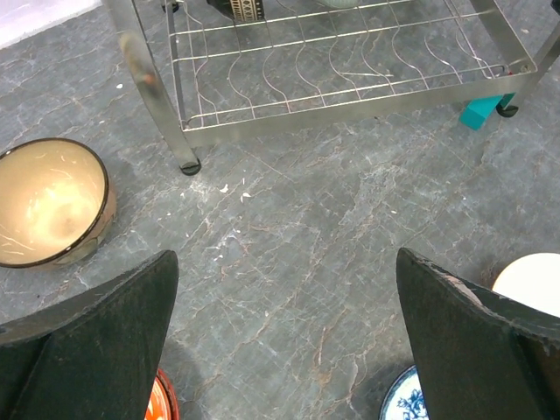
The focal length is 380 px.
Prompt: How far sideways must you move the gripper to be aligned with the dish rack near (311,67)?
Response: right 3.1 centimetres

Prompt: Fingertips to the tan bowl near (40,200), what's the distance?
Response: about 35.0 centimetres

Prompt: Would the teal block near (479,109) remain out ahead of the end effector after it moves 50 centimetres forward?
Response: nope

Prompt: The teal block near (479,109) is on the left or the right of the end effector?
Response: right

Prompt: Sideways move to line up with the blue-and-white bowl near (399,395), please.
Response: right 9.1 centimetres

